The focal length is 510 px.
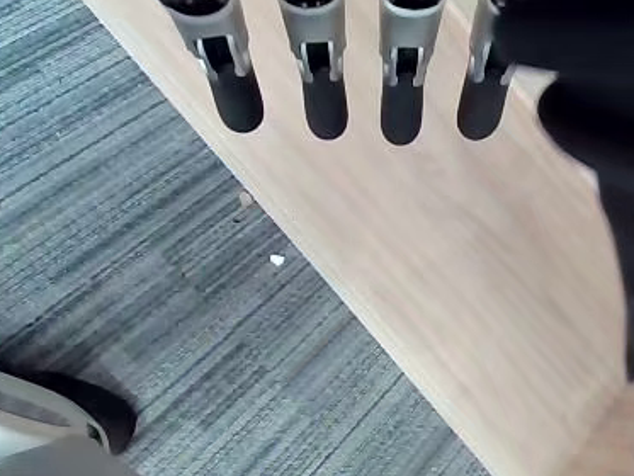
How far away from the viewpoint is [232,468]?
569mm

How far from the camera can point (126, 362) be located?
56.7 cm

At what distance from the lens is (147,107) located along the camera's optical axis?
62.3 centimetres

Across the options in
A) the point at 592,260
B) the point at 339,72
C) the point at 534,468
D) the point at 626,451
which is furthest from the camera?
the point at 592,260

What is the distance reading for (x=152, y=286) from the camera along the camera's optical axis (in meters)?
0.587

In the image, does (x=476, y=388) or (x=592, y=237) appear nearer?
(x=476, y=388)

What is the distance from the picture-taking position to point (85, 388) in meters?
0.554

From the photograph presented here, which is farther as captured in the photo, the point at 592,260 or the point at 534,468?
the point at 592,260

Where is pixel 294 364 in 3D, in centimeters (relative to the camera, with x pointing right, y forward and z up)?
(-2.3, 60.4, -14.5)

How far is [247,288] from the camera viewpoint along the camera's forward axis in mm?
609

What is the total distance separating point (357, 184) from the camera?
1.952 ft

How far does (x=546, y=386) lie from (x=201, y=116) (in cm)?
51.3

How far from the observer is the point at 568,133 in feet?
0.164

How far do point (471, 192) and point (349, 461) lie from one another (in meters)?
0.348

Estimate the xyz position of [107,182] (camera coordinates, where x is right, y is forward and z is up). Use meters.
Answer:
(-0.225, 0.598, 0.061)

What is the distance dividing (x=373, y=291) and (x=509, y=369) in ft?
0.630

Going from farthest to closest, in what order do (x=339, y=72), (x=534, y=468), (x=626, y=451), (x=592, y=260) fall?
1. (x=592, y=260)
2. (x=534, y=468)
3. (x=626, y=451)
4. (x=339, y=72)

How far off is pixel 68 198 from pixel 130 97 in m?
0.132

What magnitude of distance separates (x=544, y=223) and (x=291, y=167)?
332 mm

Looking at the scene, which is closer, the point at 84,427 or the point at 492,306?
the point at 84,427

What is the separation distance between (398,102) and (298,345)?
48.0 cm

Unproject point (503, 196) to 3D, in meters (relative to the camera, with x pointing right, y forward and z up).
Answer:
(0.238, 0.631, 0.053)

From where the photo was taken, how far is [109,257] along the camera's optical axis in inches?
22.98
